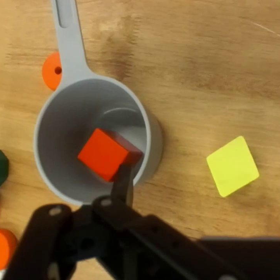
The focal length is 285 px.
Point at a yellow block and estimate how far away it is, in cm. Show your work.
Pixel: (232, 166)
Endpoints: (221, 147), (243, 186)
Span in the image = √((243 − 221)² + (186 − 147)²) = 45 px
Physical span ≈ 2.9 cm
Depth = focal length × physical span ÷ span in the image = 285 × 2.9 ÷ 45 = 18.4 cm
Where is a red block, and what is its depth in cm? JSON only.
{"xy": [103, 154], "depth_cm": 21.0}
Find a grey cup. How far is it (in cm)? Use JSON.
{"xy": [155, 145], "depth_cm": 19.4}
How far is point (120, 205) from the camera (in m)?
0.11
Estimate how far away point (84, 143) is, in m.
0.25
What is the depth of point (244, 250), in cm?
9.1
